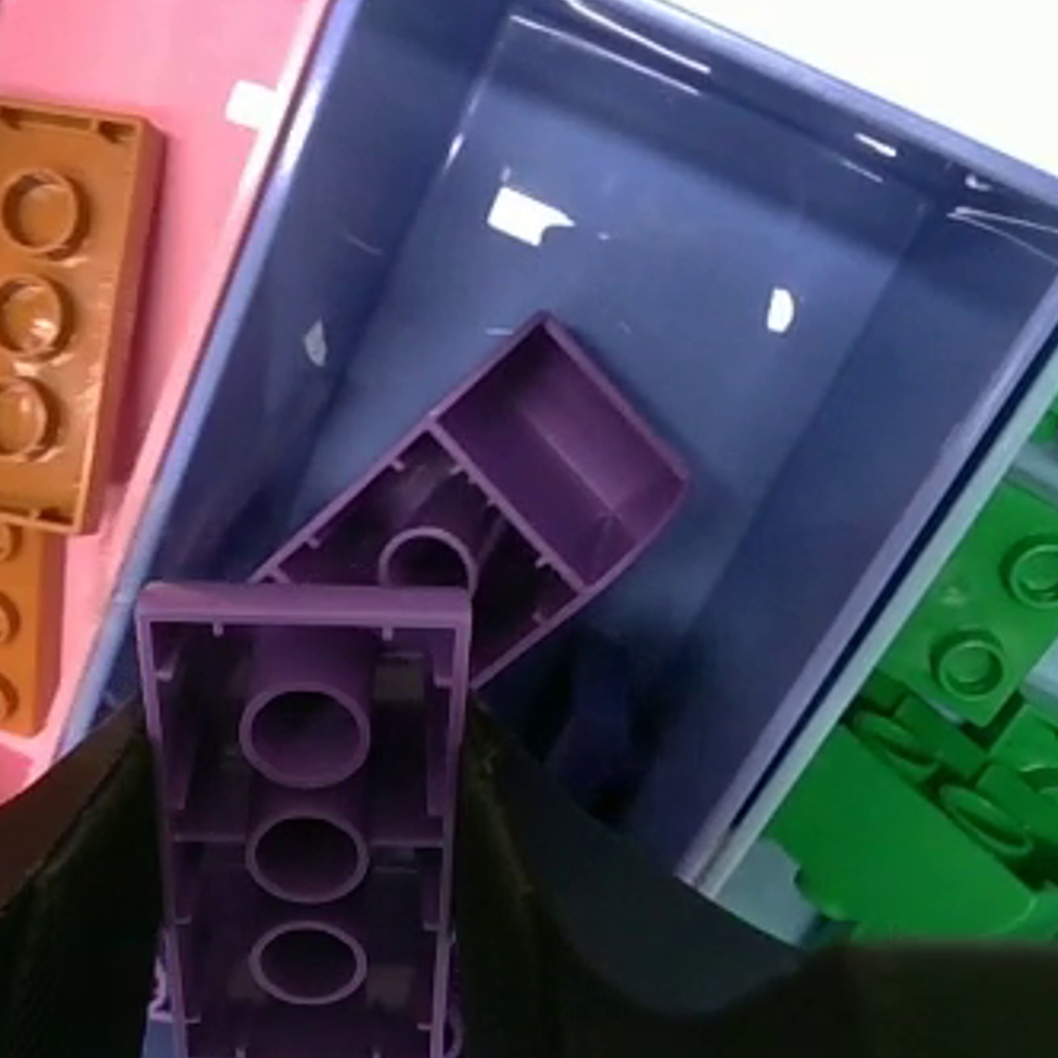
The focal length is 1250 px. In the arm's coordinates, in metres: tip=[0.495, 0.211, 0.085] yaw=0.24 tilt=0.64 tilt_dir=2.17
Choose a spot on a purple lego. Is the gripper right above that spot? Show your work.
Purple lego: pixel (307, 705)
Spot straight below the gripper: (314, 722)
Error right in the picture ≈ 0.002 m
Error up in the picture ≈ 0.007 m
Picture right, in the arm's axes = (cos(yaw), sin(yaw)) = (cos(0.24), sin(0.24)) = (0.971, 0.238)
Picture up, in the arm's axes = (-sin(yaw), cos(yaw)) = (-0.238, 0.971)
Move = error right × picture right + error up × picture up = 0.002 × (0.971, 0.238) + 0.007 × (-0.238, 0.971) = (0.000, 0.007) m
New position = tip + move = (0.495, 0.211) + (0.000, 0.007) = (0.495, 0.218) m
Distance to move = √(0.000² + 0.007²) = 0.007 m
Lined up (within 0.02 m)? 0.007 < 0.02, so yes
